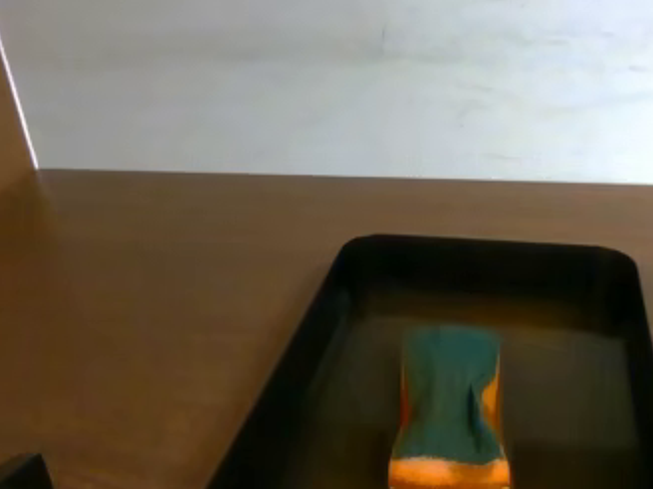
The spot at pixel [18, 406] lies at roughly 0.390 m from the camera.
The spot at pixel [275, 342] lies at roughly 0.418 m from the camera.
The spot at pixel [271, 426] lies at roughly 0.323 m from the camera.
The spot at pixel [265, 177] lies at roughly 0.665 m from the camera.
